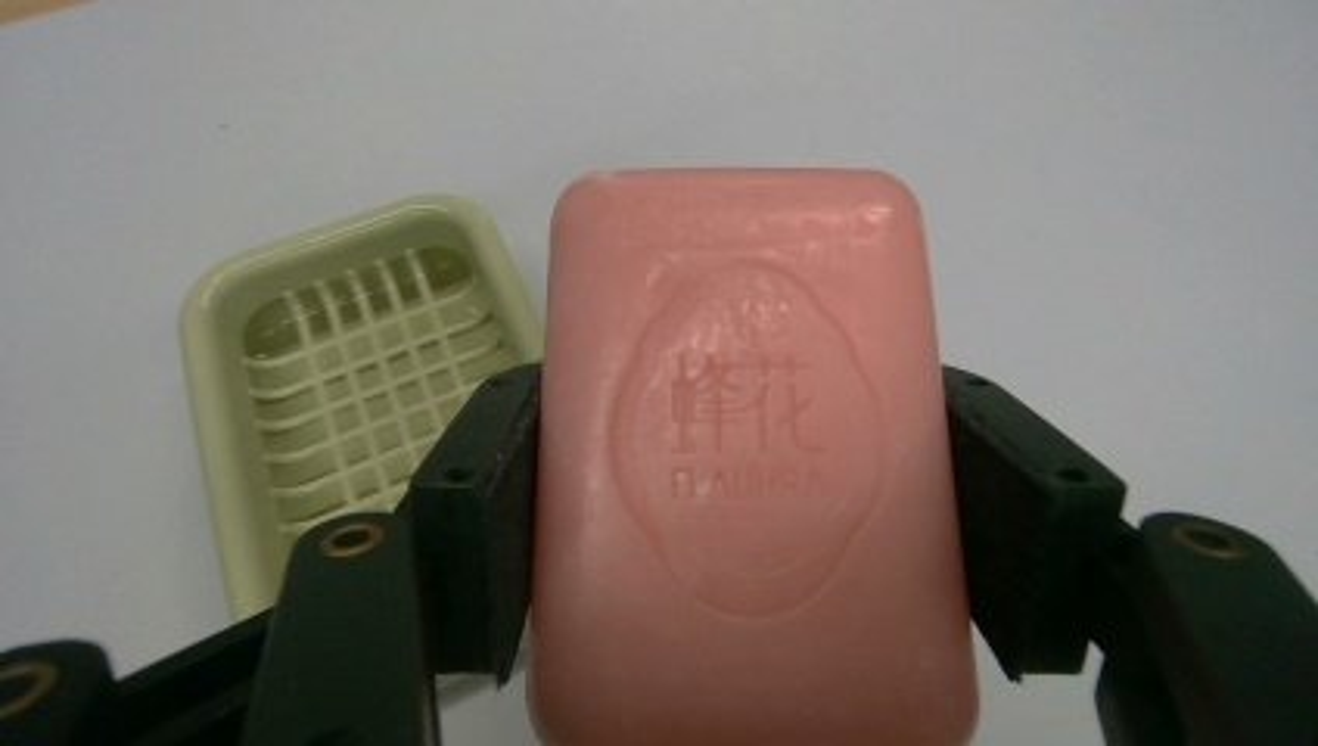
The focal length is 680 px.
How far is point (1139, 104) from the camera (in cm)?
25.9
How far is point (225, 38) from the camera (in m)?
0.260
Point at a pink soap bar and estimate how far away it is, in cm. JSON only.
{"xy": [747, 592], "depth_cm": 7.5}
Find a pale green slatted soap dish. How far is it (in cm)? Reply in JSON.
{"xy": [355, 321], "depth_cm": 19.2}
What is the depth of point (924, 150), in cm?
24.6
